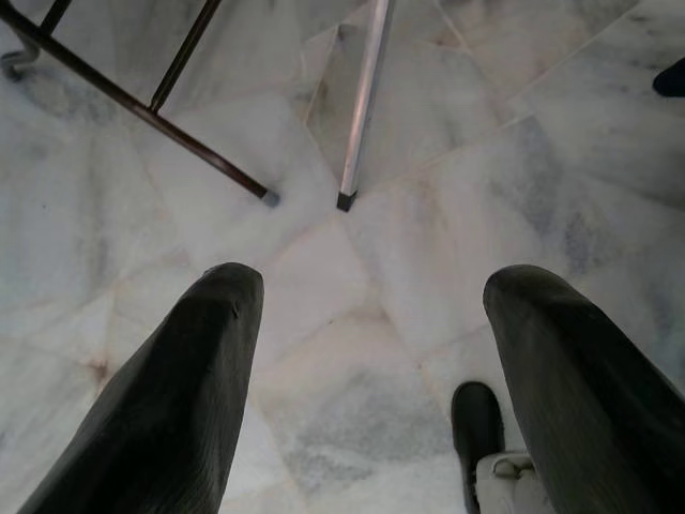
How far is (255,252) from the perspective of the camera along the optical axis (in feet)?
2.359

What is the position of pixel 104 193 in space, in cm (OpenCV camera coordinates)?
(-44.6, -12.0, 79.3)

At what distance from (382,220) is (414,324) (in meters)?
0.174

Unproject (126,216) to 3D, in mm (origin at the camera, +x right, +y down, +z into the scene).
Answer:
(-395, -74, 774)

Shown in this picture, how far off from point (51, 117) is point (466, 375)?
0.908 metres

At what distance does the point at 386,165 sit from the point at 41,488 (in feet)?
2.296

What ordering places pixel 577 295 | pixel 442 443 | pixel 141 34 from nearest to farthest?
pixel 577 295, pixel 442 443, pixel 141 34

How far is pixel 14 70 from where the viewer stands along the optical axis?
2.894 ft

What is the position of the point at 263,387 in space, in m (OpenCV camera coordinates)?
(-0.130, 0.201, 0.679)

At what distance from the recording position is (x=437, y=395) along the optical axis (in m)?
0.642

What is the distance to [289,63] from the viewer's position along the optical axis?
0.793 metres

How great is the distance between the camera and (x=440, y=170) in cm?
70.5

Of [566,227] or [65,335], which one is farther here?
[65,335]

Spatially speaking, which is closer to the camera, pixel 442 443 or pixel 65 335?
pixel 442 443

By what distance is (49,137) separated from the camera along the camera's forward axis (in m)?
0.842

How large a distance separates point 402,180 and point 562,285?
0.642 meters

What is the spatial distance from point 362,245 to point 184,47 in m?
0.408

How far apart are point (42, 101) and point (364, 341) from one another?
798 millimetres

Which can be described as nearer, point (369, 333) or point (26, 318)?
point (369, 333)

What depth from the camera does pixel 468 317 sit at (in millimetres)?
657

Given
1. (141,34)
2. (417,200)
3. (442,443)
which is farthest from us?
(141,34)

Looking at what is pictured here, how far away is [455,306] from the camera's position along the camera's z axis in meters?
0.662

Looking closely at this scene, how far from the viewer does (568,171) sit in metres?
0.681
